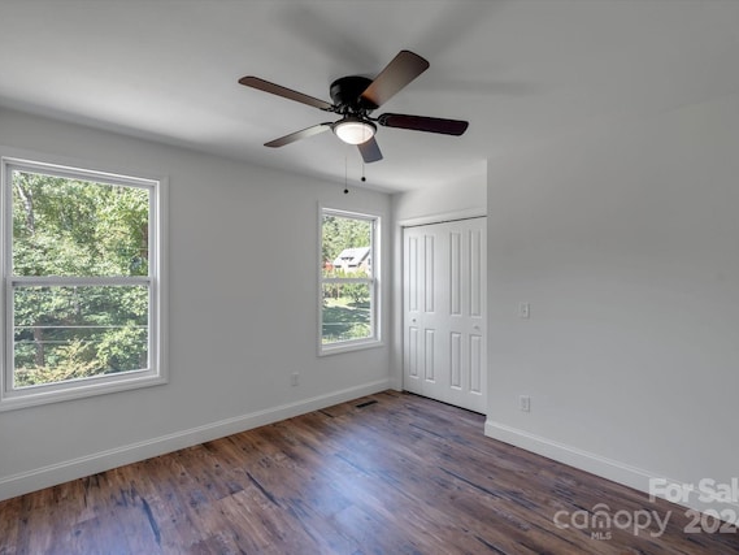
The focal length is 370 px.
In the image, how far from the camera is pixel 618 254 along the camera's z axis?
2.55 metres

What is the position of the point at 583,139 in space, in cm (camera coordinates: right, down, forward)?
(155, -100, 269)

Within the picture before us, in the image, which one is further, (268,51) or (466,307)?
(466,307)

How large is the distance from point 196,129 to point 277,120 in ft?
2.08

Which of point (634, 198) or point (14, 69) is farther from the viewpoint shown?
point (634, 198)

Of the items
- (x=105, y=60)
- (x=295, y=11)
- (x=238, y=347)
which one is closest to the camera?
(x=295, y=11)

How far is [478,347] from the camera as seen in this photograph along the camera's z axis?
3813mm

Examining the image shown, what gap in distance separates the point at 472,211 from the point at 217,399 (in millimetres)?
2977

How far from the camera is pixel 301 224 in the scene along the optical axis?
3795mm

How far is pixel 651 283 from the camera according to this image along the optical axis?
2.41 meters

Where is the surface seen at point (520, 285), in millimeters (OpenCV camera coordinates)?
(1242, 64, 3065)

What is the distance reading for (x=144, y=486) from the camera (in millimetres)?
2455

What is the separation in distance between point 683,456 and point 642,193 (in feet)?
5.47

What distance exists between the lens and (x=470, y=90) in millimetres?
2103

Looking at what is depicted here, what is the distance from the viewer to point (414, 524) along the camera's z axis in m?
2.10

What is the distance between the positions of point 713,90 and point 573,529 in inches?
101

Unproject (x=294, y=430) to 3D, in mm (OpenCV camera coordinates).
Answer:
(-681, 1385, 3350)

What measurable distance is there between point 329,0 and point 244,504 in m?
2.67

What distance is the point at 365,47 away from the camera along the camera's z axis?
1.71m

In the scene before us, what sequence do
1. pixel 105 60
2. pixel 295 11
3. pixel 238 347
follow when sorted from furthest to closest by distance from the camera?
pixel 238 347 > pixel 105 60 > pixel 295 11

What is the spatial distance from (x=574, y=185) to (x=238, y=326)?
117 inches

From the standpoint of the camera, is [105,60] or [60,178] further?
[60,178]

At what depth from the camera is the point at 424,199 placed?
13.9 ft
